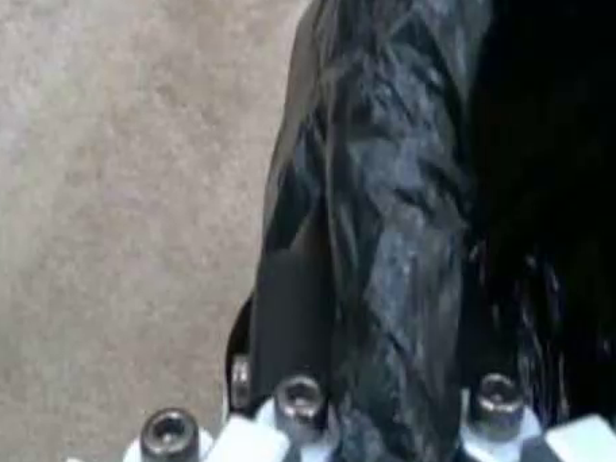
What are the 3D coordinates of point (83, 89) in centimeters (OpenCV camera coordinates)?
(-17.1, -8.0, 49.9)

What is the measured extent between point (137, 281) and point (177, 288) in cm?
2.7

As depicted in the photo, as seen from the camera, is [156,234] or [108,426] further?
[156,234]

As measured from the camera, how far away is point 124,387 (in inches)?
16.29

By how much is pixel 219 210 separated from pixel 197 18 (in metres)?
0.14

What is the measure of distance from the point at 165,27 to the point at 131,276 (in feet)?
0.57

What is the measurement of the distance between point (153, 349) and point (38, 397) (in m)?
0.07

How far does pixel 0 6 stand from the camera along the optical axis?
51.9 centimetres

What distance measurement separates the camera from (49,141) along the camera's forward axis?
476 mm

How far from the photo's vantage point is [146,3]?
1.786ft

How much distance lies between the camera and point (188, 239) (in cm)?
46.3

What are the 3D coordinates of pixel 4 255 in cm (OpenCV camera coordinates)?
(-20.2, 1.3, 43.5)

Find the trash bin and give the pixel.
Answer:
(404, 164)

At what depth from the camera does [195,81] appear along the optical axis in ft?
1.71

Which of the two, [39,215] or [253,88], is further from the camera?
[253,88]

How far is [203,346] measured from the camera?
43.4cm

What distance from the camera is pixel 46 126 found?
1.578ft
